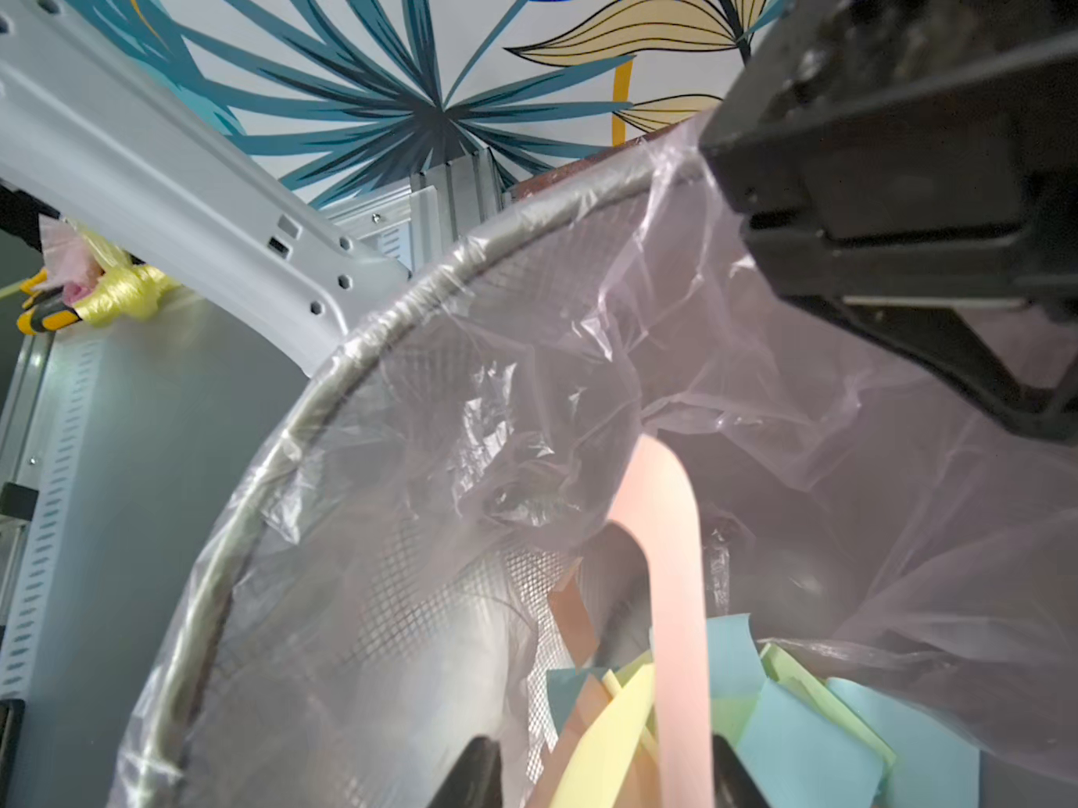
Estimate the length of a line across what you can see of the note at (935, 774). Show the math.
True size ~ 4.4 cm
Endpoints: (884, 799), (980, 753)
Size in pixels = sqrt((980 - 884)**2 + (799 - 753)**2) = 106 px
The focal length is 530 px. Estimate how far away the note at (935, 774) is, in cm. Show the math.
Distance from the camera = focal length * true size / size in pixels = 530 * 4.4 / 106 = 22.0 cm
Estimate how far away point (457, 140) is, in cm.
54.1
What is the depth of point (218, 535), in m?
0.109
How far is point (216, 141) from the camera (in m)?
0.210
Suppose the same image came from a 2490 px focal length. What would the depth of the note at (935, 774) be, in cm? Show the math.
Distance from the camera = focal length * true size / size in pixels = 2490 * 4.4 / 106 = 103.4 cm
